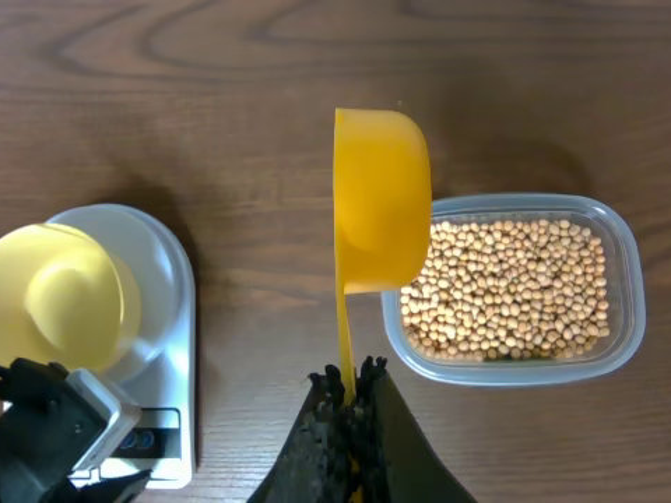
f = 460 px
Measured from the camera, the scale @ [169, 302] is thirty-four centimetres away.
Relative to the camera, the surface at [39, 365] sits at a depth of twenty-four centimetres.
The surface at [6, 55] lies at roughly forty-three centimetres from the camera.
